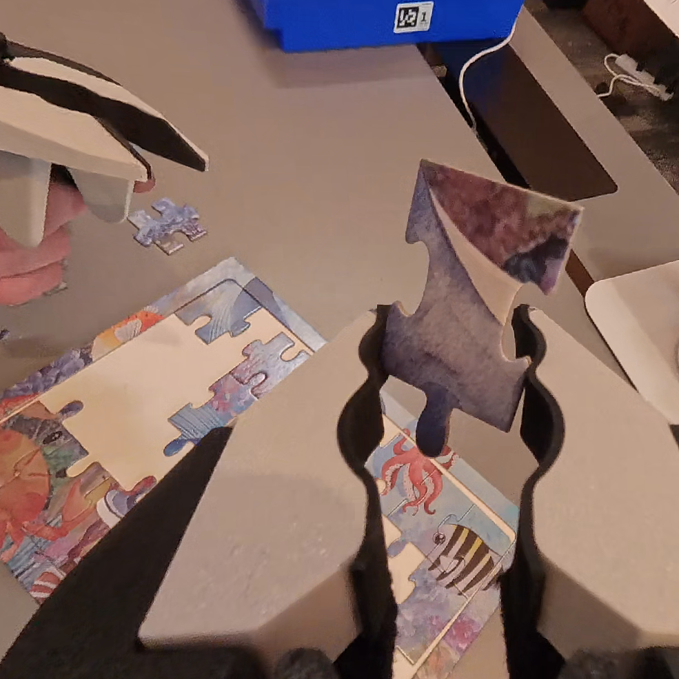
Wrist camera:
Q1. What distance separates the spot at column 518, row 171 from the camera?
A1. 51.7 centimetres

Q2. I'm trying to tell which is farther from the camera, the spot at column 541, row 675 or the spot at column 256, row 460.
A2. the spot at column 541, row 675

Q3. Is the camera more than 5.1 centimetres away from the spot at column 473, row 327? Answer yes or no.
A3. yes

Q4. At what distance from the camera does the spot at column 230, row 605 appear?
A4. 6.8 centimetres

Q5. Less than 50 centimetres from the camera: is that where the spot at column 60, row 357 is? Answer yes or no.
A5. yes

